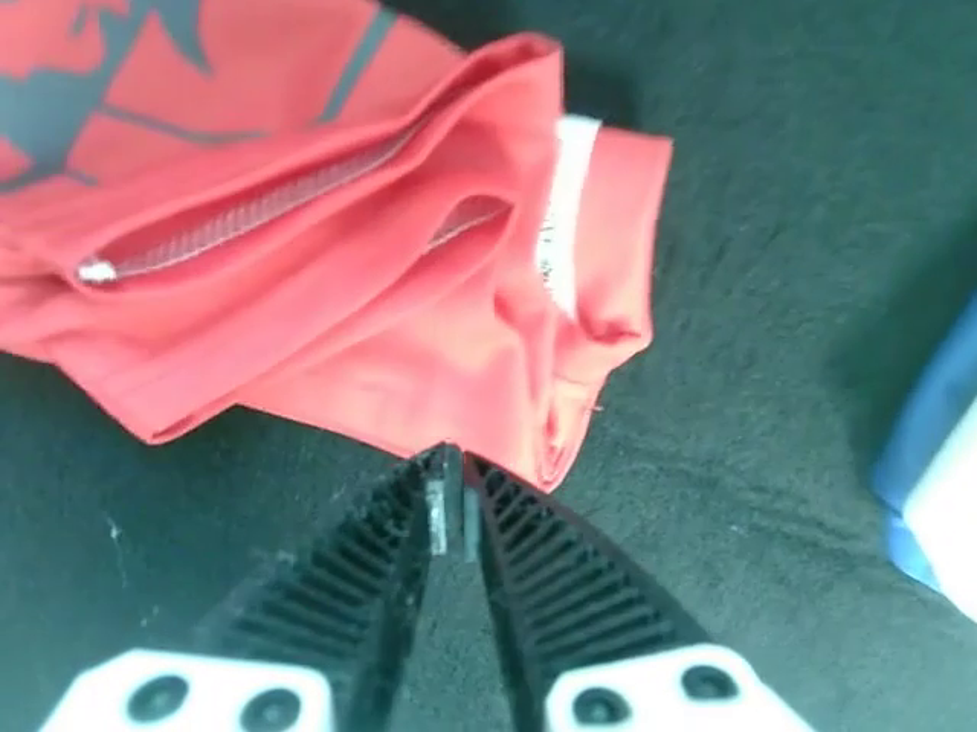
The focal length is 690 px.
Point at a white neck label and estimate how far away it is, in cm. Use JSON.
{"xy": [568, 200], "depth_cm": 16.2}
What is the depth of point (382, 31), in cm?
16.2
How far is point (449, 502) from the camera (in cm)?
12.1
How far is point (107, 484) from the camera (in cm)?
21.4
